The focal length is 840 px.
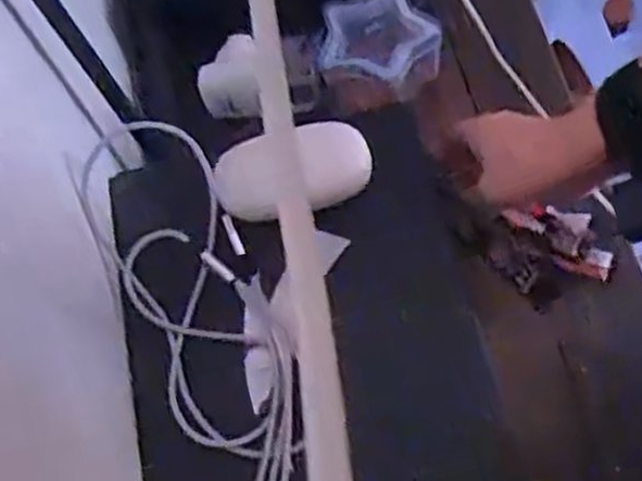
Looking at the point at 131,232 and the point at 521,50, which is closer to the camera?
the point at 131,232

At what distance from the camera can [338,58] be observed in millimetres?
571

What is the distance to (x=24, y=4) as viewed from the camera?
0.502 meters

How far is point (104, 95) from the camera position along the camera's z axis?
21.95 inches

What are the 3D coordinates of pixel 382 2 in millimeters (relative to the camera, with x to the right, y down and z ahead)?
(43, -163, 586)

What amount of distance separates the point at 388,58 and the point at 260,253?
0.510 feet

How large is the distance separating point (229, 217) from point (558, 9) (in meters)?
0.484

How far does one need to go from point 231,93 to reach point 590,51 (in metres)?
0.407

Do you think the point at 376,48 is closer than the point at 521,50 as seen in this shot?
Yes

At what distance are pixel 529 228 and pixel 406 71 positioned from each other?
0.498 feet

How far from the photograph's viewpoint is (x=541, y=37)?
2.766 ft

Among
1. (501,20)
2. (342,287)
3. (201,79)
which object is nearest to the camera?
(342,287)

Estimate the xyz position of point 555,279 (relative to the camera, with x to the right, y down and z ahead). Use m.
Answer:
(0.173, 0.029, 0.608)

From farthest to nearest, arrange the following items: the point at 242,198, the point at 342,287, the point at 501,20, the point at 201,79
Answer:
the point at 501,20 → the point at 201,79 → the point at 342,287 → the point at 242,198

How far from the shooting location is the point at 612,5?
85.5cm

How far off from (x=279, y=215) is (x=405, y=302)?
12.6 cm

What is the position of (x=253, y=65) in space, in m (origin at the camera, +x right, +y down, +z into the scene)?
(-0.052, -0.136, 0.677)

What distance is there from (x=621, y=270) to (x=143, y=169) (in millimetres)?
349

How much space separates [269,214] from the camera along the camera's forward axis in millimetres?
531

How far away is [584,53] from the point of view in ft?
2.858

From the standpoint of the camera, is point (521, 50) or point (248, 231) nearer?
point (248, 231)

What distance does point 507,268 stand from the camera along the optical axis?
2.000ft

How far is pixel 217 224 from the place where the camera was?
52.7 cm
